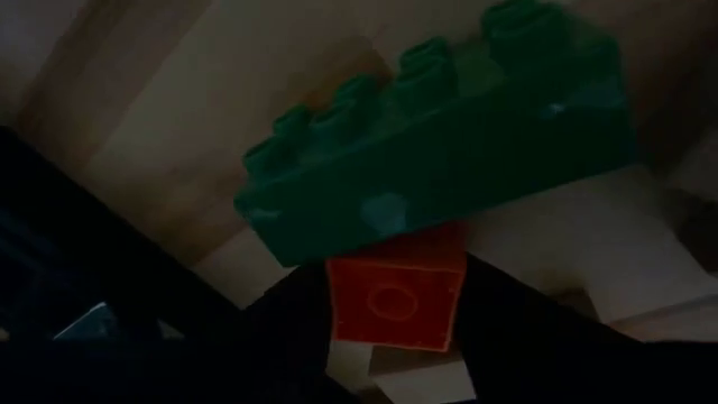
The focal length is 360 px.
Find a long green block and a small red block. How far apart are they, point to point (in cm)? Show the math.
Long green block: pixel (436, 141), depth ≈ 5.6 cm
Small red block: pixel (392, 297), depth ≈ 8.9 cm
Offset across the image ≈ 3.3 cm
Depth offset = 8.9 - 5.6 = 3.3 cm
Distance = √(offset across the image² + depth offset²) = √(3.3² + 3.3²) = 4.7 cm
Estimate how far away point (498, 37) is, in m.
0.054
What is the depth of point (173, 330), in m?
0.120
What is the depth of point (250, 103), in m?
0.091
